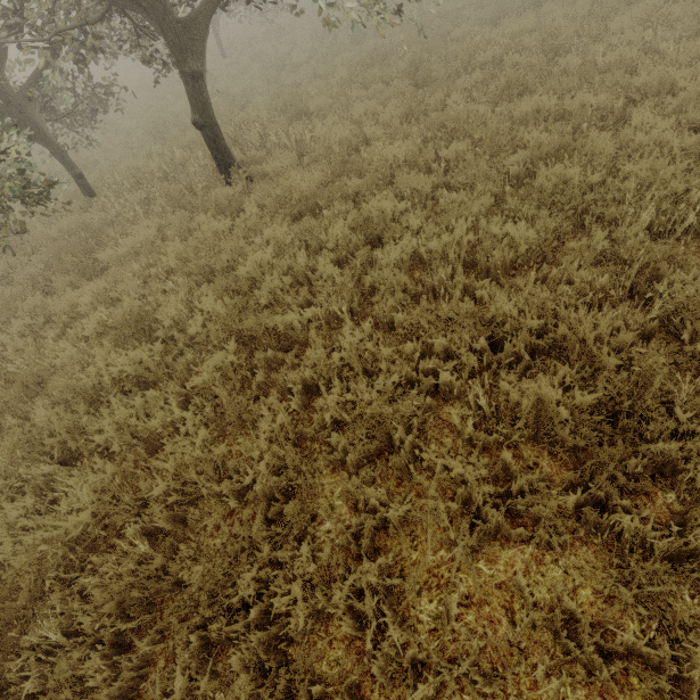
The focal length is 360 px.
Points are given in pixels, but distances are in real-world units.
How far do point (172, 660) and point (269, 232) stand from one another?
481 centimetres

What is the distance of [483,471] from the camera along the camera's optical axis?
261 cm

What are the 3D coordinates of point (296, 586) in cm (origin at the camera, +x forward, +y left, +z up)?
(233, 34, -150)

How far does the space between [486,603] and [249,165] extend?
8601 mm

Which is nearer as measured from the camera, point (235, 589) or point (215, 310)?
point (235, 589)

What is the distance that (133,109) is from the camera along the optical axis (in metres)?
15.6

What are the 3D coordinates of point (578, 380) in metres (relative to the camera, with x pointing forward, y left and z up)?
(2.90, -1.83, -0.24)

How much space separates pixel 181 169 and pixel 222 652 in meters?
10.1

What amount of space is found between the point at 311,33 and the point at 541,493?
22.4 meters

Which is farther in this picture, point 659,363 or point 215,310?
point 215,310

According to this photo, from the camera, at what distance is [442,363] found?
11.2 ft

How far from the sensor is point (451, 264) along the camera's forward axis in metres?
4.09

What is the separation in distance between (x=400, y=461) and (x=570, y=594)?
133 cm

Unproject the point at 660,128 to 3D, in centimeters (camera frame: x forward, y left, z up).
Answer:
(460, -399, 285)

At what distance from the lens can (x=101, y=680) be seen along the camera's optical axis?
8.15ft

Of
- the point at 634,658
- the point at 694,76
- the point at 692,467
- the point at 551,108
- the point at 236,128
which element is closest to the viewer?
the point at 634,658

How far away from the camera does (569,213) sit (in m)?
3.97

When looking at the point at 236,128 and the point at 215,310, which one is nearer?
the point at 215,310

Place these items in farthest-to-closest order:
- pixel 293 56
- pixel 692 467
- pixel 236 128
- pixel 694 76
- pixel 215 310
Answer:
1. pixel 293 56
2. pixel 236 128
3. pixel 694 76
4. pixel 215 310
5. pixel 692 467

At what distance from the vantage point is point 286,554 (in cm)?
263

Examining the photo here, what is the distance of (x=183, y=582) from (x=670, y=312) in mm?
4515

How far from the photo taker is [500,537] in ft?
8.62

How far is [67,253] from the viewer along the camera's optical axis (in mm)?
6779
